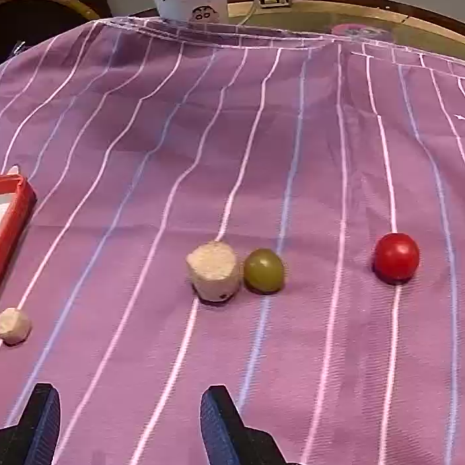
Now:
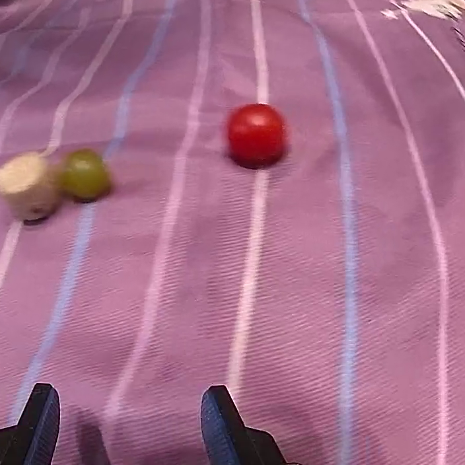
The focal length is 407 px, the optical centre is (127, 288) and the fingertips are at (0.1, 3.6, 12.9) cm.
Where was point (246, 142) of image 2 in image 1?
[393, 266]
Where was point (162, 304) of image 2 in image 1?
[331, 387]
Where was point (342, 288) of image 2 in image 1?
[449, 383]
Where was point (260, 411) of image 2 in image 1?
out of view
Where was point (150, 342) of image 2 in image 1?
[323, 416]
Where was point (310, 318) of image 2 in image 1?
[428, 404]
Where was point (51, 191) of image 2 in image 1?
[236, 281]
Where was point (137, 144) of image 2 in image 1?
[300, 248]
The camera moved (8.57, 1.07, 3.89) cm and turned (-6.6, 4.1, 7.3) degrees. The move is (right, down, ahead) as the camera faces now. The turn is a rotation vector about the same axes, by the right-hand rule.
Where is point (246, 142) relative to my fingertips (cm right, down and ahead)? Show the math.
Match in image 1: (393, 266)
Lens distortion: too large to triangulate
Depth ≈ 17.5 cm
Right of the camera ≈ 5.6 cm
Down from the camera ≈ -6.8 cm
Offset = (right, down, depth) − fingertips = (5.6, -6.8, 17.5) − (0.1, 3.6, 12.9) = (5.5, -10.4, 4.6) cm
Is that point where the fingertips would close? no
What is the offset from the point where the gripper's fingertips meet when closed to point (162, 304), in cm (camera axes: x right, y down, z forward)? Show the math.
Match in image 1: (331, 387)
Lens distortion: too large to triangulate
Depth ≈ 16.9 cm
Right of the camera = (x − centre x) × depth / focal length = (162 − 127) × 16.9 / 407 = 1.5 cm
Down from the camera = (y − centre y) × depth / focal length = (304 − 288) × 16.9 / 407 = 0.7 cm
Offset = (right, down, depth) − fingertips = (1.5, 0.7, 16.9) − (0.1, 3.6, 12.9) = (1.4, -2.9, 4.0) cm
Is that point where the fingertips would close? no
